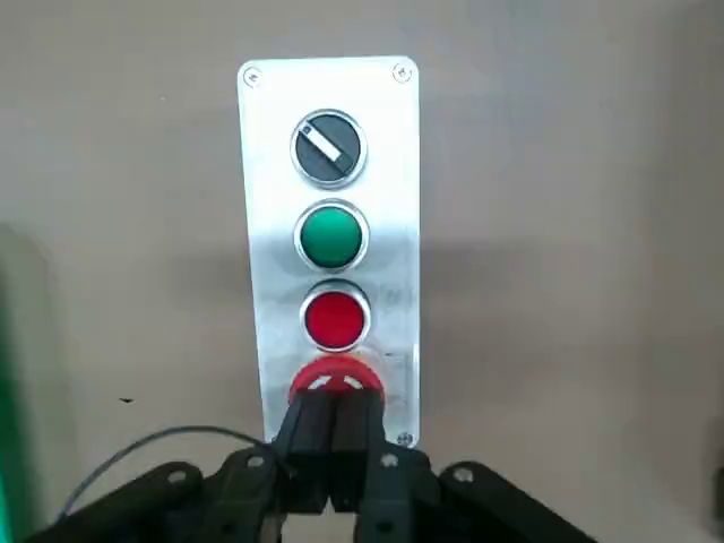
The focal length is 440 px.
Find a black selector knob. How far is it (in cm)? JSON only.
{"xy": [329, 147], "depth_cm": 16.4}
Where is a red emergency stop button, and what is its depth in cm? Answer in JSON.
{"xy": [336, 385], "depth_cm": 16.6}
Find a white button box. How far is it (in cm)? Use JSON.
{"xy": [389, 204], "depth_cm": 17.7}
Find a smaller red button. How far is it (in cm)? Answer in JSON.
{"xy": [336, 318], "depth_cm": 17.5}
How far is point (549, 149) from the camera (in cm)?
23.8
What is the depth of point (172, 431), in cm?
27.1
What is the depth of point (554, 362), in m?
0.261
